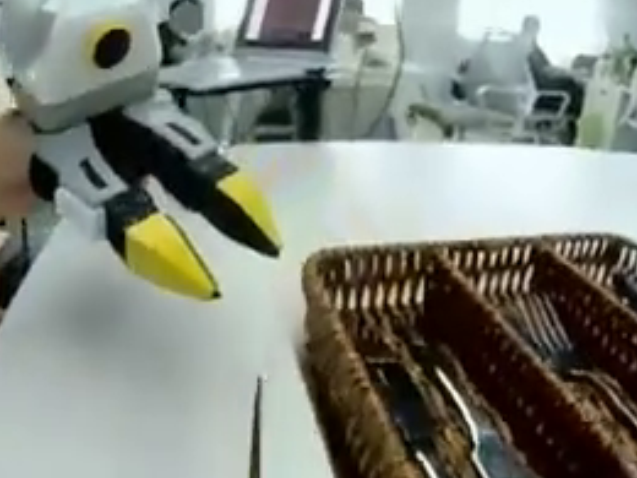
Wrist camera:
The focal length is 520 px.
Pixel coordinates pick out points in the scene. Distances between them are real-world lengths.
dist the point at (469,111) to the point at (319,324): 2.75 meters
dist the point at (317,160) to the point at (128,60): 0.47 meters
dist the point at (376,118) to the point at (491,442): 2.64 meters
the point at (18,243)-the point at (317,160) closer to camera: the point at (317,160)
closest to lens, the point at (376,118) or the point at (491,442): the point at (491,442)
depth to the point at (319,324): 0.26 meters
depth of the point at (128,60): 0.24 meters
